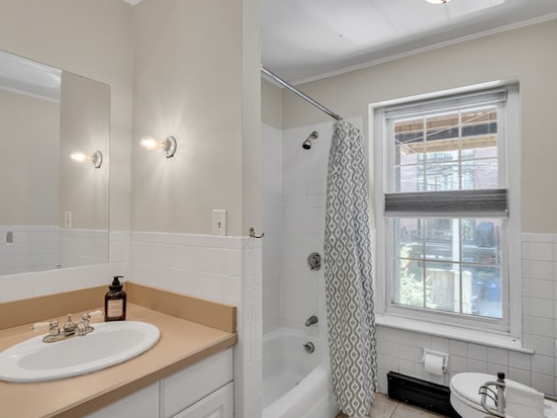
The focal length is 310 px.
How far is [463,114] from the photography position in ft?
7.42

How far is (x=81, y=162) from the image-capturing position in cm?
154

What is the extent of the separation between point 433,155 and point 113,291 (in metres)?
2.28

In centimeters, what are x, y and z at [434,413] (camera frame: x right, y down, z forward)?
(104, 137, 206)

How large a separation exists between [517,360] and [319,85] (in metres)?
2.44

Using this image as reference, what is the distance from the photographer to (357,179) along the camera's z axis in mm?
2179

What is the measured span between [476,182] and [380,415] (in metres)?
1.73

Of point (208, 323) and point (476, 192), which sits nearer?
point (208, 323)

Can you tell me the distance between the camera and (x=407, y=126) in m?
2.49

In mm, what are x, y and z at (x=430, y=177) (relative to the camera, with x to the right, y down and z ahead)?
(1165, -240, 2363)

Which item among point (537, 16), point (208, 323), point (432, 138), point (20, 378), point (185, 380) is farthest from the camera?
point (432, 138)

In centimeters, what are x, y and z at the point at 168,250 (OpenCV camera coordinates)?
(-52, 20, 149)

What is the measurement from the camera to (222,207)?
4.26ft

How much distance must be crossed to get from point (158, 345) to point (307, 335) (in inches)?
69.3

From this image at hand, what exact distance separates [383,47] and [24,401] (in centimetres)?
257

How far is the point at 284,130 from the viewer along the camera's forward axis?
2.87 m

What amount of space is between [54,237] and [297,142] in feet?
6.36

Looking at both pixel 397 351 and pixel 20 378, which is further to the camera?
pixel 397 351

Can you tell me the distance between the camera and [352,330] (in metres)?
1.98

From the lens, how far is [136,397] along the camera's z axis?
919mm

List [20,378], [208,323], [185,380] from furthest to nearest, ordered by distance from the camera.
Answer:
[208,323], [185,380], [20,378]

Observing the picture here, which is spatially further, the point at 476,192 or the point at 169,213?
the point at 476,192

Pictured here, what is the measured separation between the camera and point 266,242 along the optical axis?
2.66 metres
